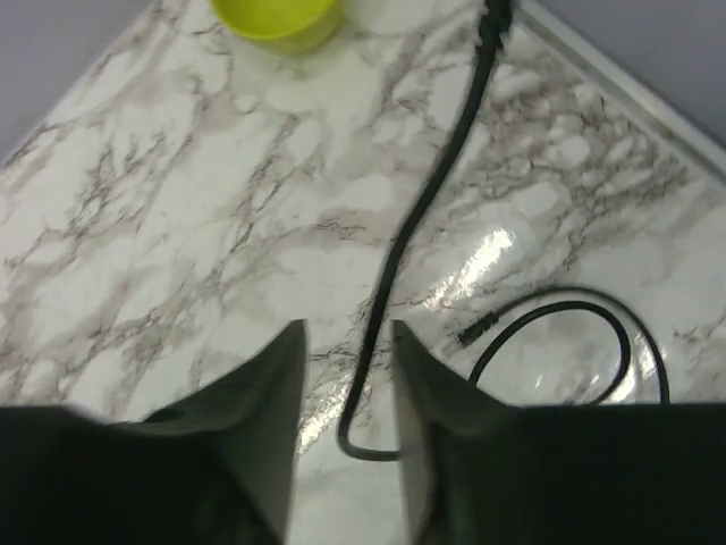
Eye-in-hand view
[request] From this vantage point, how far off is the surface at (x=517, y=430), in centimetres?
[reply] about 3.9 centimetres
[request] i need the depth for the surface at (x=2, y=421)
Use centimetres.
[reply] about 3.4 centimetres
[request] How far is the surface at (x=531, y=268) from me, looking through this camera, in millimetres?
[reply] about 321 millimetres
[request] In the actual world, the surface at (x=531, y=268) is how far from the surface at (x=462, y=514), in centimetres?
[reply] about 28.6 centimetres
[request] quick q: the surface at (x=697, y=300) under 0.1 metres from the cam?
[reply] no
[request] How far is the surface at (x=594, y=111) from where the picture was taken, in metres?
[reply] about 0.325 metres
